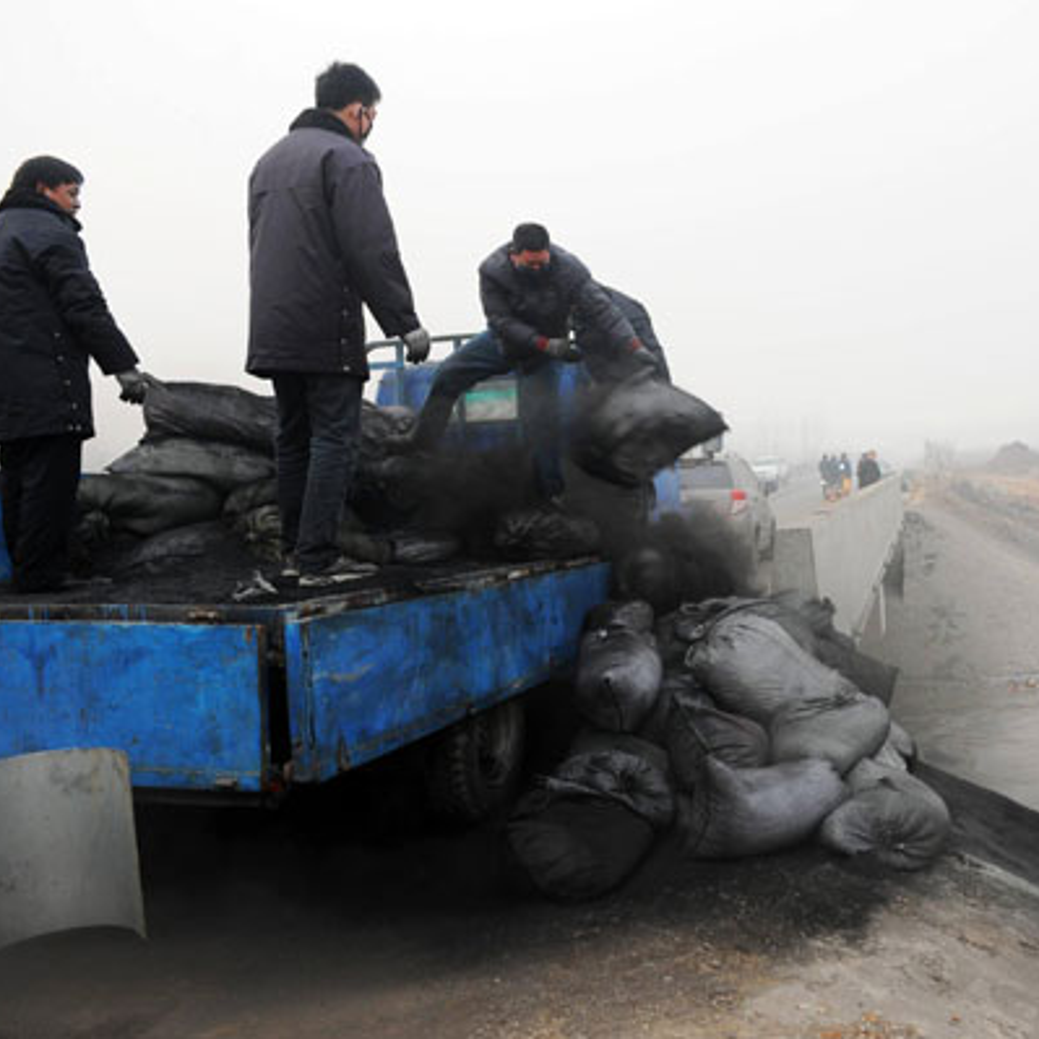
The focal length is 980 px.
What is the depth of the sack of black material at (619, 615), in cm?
399.9
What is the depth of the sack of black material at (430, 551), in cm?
385.7
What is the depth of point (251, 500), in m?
3.82
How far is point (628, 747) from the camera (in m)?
3.51
